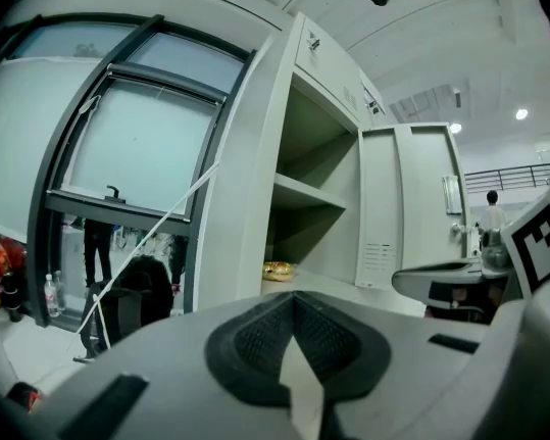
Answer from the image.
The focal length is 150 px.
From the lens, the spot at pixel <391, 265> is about 277 mm away.
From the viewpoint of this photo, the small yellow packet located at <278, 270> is 330 mm away.
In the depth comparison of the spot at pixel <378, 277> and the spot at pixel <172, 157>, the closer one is the spot at pixel <378, 277>.
